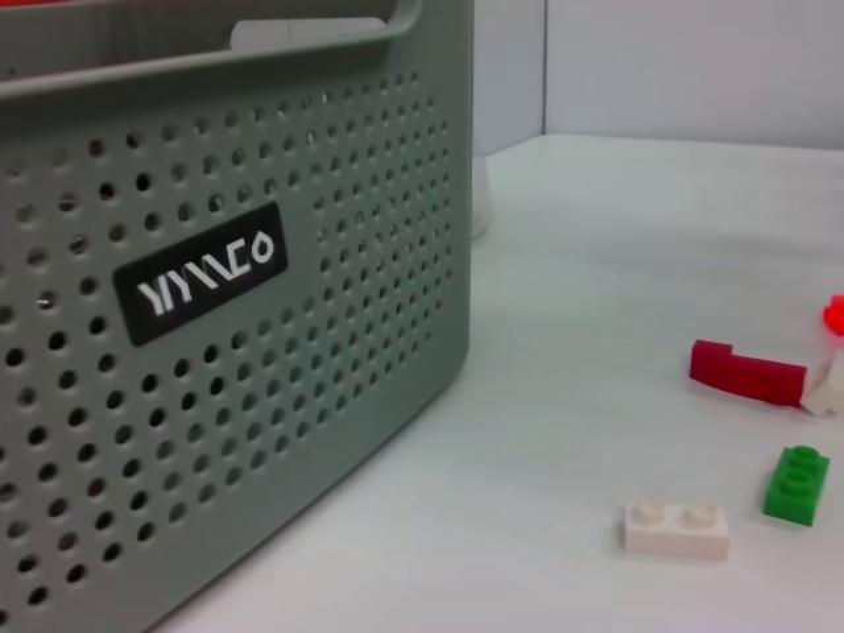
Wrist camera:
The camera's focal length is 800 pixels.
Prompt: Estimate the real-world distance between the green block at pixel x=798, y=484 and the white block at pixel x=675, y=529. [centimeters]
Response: 4.9 cm.

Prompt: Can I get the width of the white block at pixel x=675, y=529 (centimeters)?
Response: 1.8 cm.

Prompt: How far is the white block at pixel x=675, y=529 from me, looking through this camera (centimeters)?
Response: 25.9 cm.

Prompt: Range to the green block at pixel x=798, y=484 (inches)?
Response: 10.7 in.

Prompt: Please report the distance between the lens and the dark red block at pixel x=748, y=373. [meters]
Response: 0.349 m.

